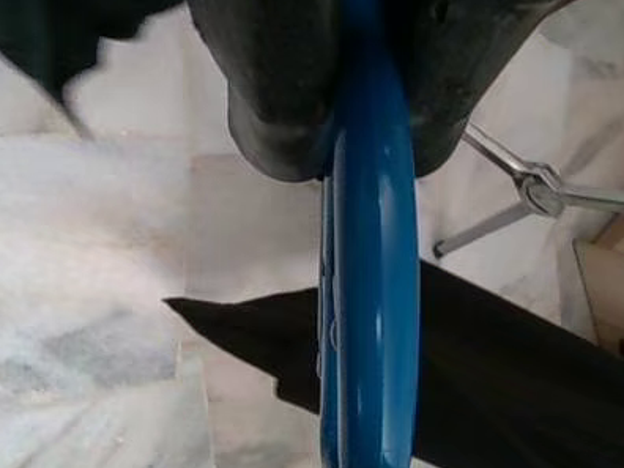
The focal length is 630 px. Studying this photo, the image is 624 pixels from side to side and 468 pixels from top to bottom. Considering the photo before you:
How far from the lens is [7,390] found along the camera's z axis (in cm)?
87.2

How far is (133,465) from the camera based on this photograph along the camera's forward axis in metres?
1.01

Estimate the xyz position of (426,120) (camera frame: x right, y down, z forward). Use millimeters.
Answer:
(15, -15, 78)

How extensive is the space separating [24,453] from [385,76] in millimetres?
998

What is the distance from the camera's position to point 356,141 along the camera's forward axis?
0.226 feet

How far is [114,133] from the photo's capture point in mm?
838

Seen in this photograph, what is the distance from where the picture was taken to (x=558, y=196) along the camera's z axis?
2.410 feet

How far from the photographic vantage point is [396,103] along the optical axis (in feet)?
0.23

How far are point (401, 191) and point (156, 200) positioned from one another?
2.823 feet

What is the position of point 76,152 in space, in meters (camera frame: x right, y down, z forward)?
(-0.306, -0.108, 0.818)

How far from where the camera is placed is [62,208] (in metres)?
0.83

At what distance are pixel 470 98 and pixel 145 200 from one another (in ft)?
2.79

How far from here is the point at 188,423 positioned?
1.05 m

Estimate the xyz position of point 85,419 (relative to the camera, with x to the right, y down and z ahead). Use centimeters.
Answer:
(-33.6, 27.6, 94.8)

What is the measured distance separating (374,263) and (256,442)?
1132mm

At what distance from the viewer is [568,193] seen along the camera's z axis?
2.368 feet
